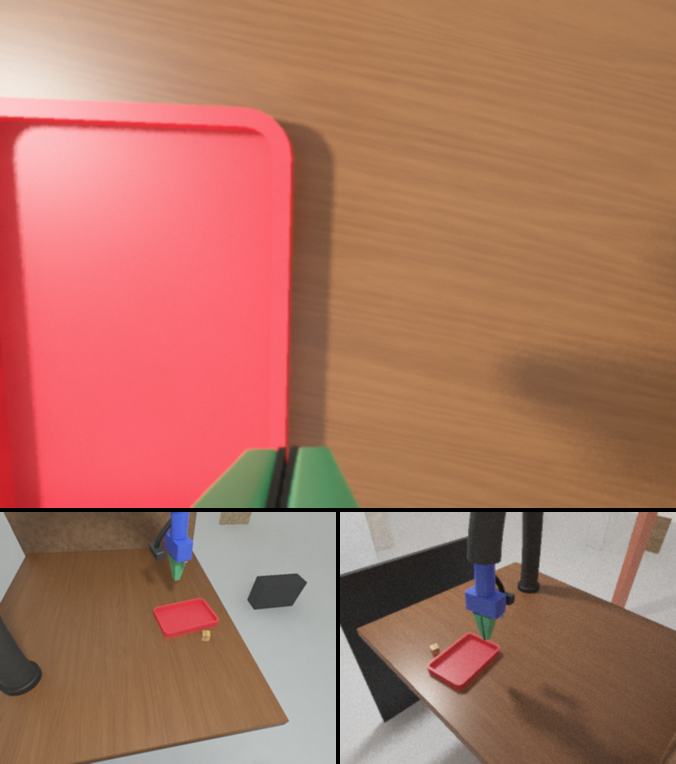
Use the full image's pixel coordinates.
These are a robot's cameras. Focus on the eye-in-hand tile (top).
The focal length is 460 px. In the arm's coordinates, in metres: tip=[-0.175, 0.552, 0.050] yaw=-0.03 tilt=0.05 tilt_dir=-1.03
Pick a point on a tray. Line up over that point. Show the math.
Tray: pixel (140, 299)
Going straight down, the gripper lands at: (306, 314)
Gap right in the image ≈ -0.067 m
Gap up in the image ≈ 0.009 m
Image right, in the arm's axes = (cos(yaw), sin(yaw)) = (cos(-0.03), sin(-0.03)) = (1.000, -0.030)
Image up, in the arm's axes = (-sin(yaw), cos(yaw)) = (0.030, 1.000)
Move = gap right * image right + gap up * image up = -0.067 * (1.000, -0.030) + 0.009 * (0.030, 1.000) = (-0.067, 0.011) m
Target = tip + move = (-0.175, 0.552) + (-0.067, 0.011) = (-0.242, 0.563) m
Length of the move = sqrt((-0.067)^2 + 0.011^2) = 0.068 m
Lined up before moving (within 0.02 m)? 0.068 >= 0.02, so no
